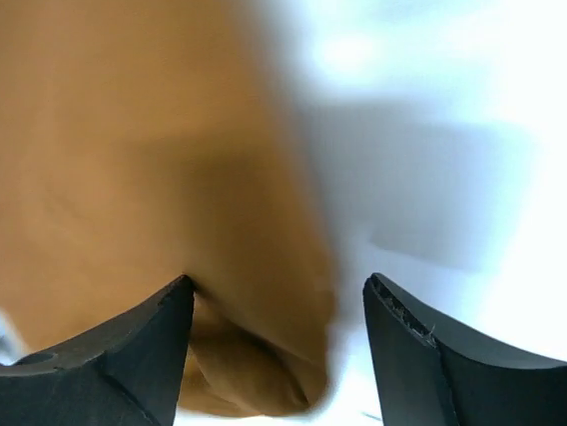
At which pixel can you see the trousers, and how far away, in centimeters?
[137,178], 16.7 centimeters

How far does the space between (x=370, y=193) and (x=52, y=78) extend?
0.457ft

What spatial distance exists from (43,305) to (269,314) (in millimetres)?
183

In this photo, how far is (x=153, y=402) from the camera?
98mm

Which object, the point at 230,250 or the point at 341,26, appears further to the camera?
the point at 230,250

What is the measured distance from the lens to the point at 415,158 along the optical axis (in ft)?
0.45

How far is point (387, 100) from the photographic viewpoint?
0.13 metres

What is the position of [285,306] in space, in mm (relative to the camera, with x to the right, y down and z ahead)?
(1, 42, 175)

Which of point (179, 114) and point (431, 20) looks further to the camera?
point (179, 114)

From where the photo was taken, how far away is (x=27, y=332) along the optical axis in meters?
0.29

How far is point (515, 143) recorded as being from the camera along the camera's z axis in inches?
4.74

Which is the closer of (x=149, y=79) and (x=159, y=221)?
(x=149, y=79)

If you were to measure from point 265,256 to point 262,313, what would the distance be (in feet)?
0.10

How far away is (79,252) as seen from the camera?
0.712 ft

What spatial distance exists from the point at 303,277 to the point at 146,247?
2.99 inches

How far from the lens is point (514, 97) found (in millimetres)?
115

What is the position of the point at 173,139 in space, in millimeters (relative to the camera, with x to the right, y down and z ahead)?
(-43, -28, 152)

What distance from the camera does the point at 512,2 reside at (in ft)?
0.35
